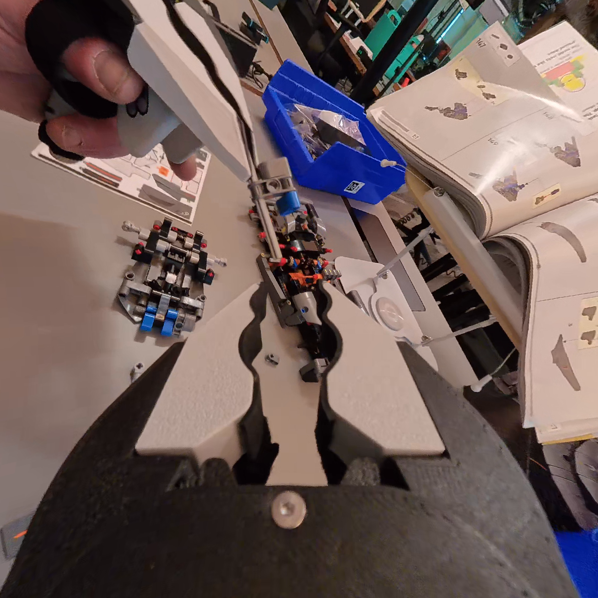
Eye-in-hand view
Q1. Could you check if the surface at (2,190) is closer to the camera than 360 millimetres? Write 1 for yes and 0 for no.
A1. 1

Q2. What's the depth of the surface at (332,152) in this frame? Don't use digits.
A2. four hundred eighty-six millimetres

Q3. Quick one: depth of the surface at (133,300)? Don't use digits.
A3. two hundred fifty-one millimetres

